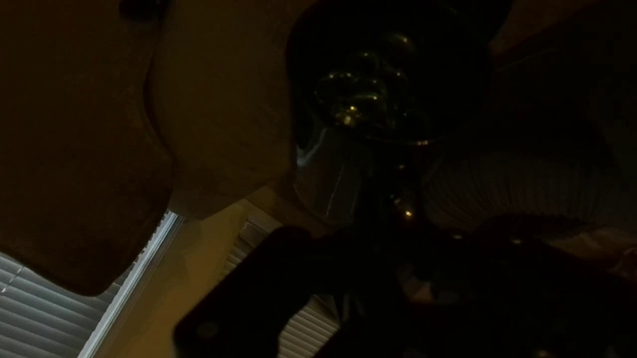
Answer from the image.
Prompt: In the actual world, the sofa at (219,100) is how far from the pleated lampshade at (512,188)? Roughly is fine. Tell me briefly.
Response: Straight-line distance, the sofa at (219,100) to the pleated lampshade at (512,188): 437 millimetres.

Prompt: depth of the pleated lampshade at (512,188)
Roughly is fine. Tell me briefly.
Response: Along the camera's viewing axis, the pleated lampshade at (512,188) is 549 millimetres out.

Prompt: Check if the spot at (576,237) is closer to camera than the spot at (19,200). Answer yes or no.
Response: no

